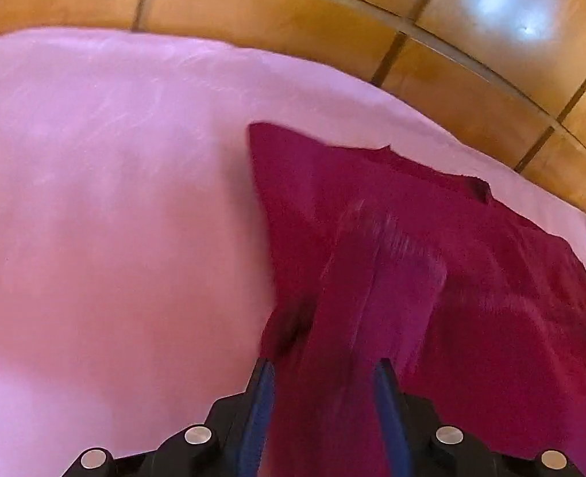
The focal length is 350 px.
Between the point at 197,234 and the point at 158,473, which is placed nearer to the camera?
the point at 158,473

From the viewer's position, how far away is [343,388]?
128 mm

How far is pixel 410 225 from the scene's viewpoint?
267 millimetres

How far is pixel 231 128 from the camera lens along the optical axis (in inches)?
11.54

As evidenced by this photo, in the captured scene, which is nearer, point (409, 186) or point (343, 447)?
point (343, 447)

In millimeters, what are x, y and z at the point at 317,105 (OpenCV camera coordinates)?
(26, -155, 394)

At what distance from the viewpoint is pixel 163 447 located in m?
0.067

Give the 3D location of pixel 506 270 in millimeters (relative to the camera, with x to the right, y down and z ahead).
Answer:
(189, 24, 275)

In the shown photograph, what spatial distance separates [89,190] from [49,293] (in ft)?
0.265

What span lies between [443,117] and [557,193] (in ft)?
1.250

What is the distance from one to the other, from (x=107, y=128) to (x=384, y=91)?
428 mm

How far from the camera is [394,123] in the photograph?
0.448m

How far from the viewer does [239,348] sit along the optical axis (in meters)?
0.163

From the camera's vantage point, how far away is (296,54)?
1.578 ft

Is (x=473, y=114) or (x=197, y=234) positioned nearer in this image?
(x=197, y=234)

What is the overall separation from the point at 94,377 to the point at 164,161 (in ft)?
0.526

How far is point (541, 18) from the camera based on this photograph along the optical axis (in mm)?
400
